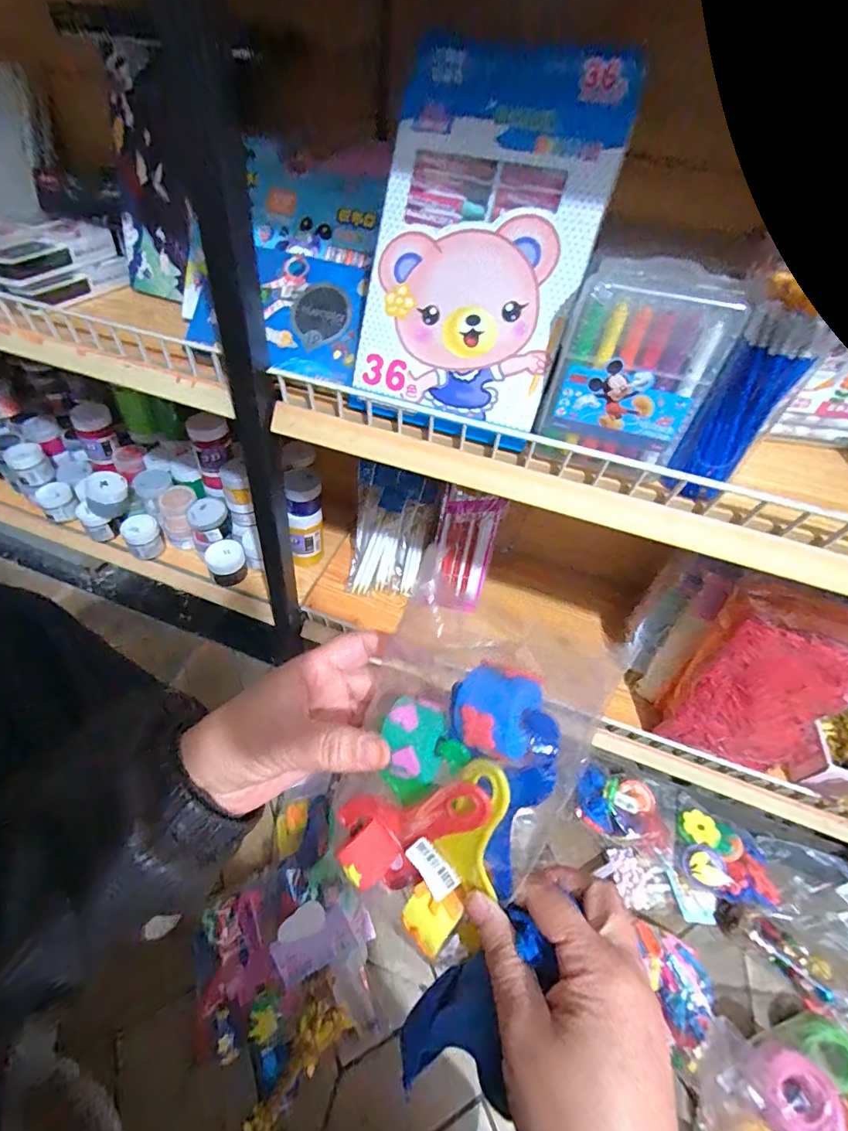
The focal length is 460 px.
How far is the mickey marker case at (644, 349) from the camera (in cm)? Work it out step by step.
Edge pixels: (679, 258), (613, 454)
Physical size: about 16.4 cm
Size in pixels = sqrt((679 - 613)^2 + (454 - 258)^2) = 207 px
Depth = focal length * physical size / size in pixels = 460 * 16.4 / 207 = 36.4 cm
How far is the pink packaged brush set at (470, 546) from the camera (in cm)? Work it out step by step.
Edge pixels: (477, 492), (442, 606)
Physical size: about 20.0 cm
Size in pixels = sqrt((477 - 442)^2 + (606 - 492)^2) = 119 px
Depth = focal length * physical size / size in pixels = 460 * 20.0 / 119 = 77.3 cm
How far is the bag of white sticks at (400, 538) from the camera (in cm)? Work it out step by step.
Edge pixels: (401, 470), (390, 593)
Physical size: about 21.4 cm
Size in pixels = sqrt((401 - 390)^2 + (593 - 470)^2) = 123 px
Depth = focal length * physical size / size in pixels = 460 * 21.4 / 123 = 80.0 cm
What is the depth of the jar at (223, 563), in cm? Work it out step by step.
Edge pixels: (216, 541), (237, 585)
Physical size: about 8.2 cm
Size in pixels = sqrt((237 - 216)^2 + (585 - 541)^2) = 49 px
Depth = focal length * physical size / size in pixels = 460 * 8.2 / 49 = 77.0 cm
